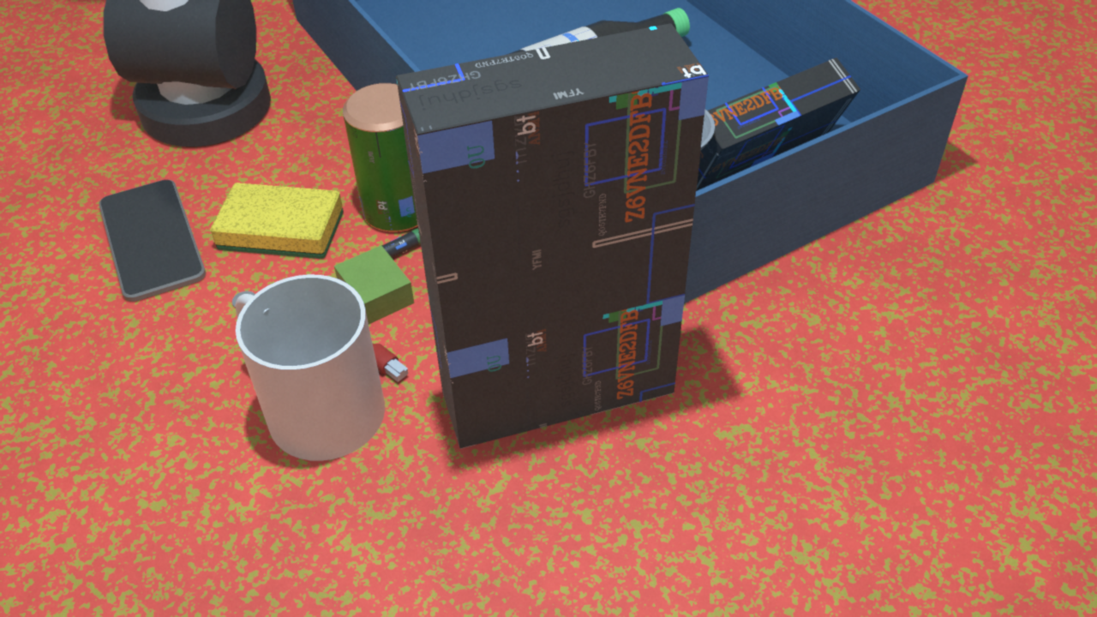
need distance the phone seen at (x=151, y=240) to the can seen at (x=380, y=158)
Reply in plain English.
It's about 9.2 inches.
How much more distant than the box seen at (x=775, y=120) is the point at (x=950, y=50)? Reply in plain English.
The point at (x=950, y=50) is farther by 8.8 inches.
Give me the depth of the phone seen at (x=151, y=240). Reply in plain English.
It's about 37.6 inches away.
